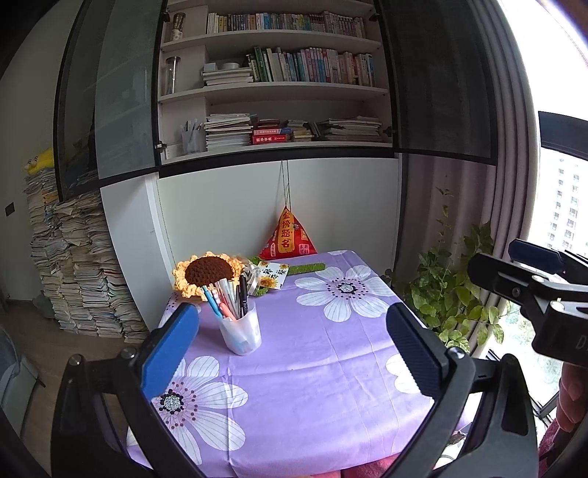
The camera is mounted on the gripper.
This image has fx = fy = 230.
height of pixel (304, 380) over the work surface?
0.0cm.
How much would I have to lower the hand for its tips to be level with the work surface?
25.6cm.
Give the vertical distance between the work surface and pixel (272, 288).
2.0cm.
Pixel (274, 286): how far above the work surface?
2.2cm.
